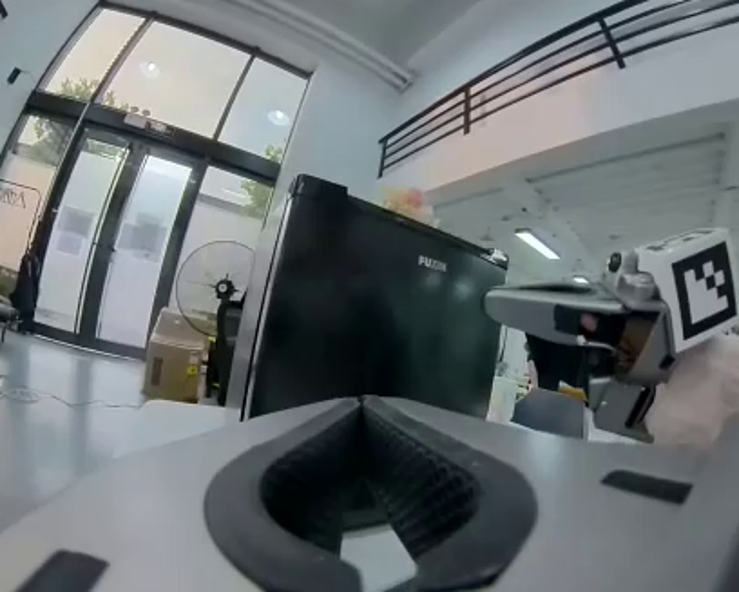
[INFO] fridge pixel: 345,301
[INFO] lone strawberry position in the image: Not in this picture.
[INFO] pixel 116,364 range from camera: 2.3 m.
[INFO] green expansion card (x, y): Not in view.
